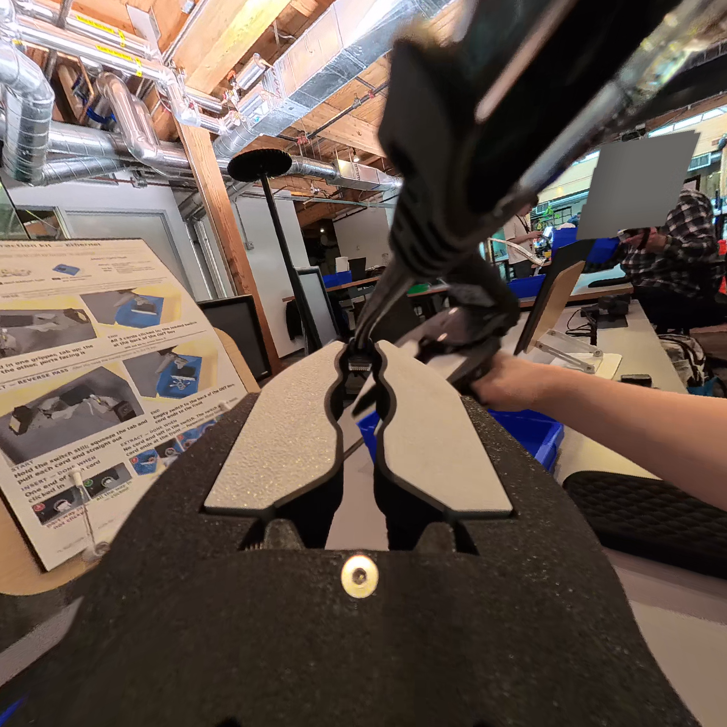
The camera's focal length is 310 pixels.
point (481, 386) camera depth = 27.5cm
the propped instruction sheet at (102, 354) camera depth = 40.5cm
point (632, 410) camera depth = 28.5cm
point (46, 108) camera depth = 195.6cm
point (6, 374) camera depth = 34.0cm
